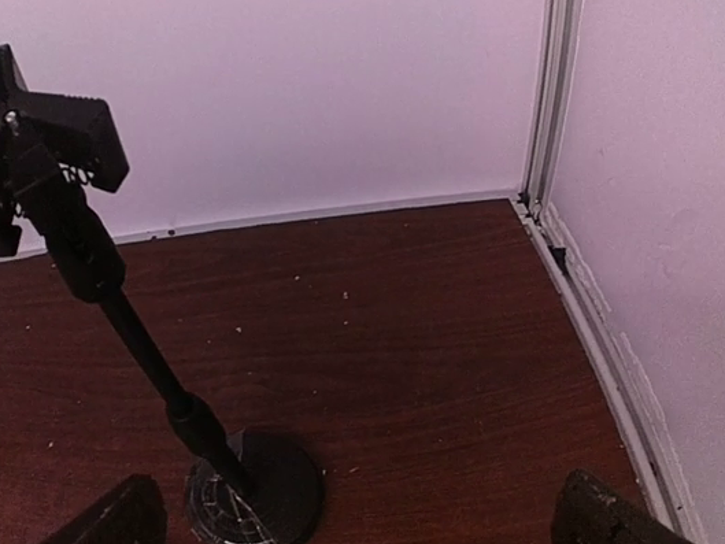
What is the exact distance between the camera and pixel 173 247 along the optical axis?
545mm

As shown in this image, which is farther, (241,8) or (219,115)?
(219,115)

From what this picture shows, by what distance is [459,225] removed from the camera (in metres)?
0.543

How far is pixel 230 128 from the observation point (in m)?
0.505

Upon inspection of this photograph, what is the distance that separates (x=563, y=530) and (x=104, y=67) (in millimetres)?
556

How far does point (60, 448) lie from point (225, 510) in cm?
19.0

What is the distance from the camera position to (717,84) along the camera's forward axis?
9.86 inches

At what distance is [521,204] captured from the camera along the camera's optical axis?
57.2 centimetres

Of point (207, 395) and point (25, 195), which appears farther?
point (207, 395)

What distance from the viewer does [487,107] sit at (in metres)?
0.519

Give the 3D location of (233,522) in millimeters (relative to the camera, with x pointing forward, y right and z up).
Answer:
(293, -91, -181)

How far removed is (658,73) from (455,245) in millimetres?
286

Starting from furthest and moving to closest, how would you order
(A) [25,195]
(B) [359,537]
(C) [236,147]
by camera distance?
(C) [236,147], (B) [359,537], (A) [25,195]

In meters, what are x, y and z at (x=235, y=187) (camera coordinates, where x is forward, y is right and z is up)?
(0.560, -0.159, 0.106)

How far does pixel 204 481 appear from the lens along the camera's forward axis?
1.039 feet

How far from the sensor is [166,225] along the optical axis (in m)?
0.585

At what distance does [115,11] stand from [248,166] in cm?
24.5

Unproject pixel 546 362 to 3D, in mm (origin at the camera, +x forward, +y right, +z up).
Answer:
(400, 169, -84)

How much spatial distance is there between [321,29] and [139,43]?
0.199 metres

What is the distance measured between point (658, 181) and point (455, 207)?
26.2 centimetres

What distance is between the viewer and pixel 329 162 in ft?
1.809

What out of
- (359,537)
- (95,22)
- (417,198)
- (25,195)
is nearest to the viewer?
(25,195)

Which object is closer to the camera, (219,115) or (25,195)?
(25,195)
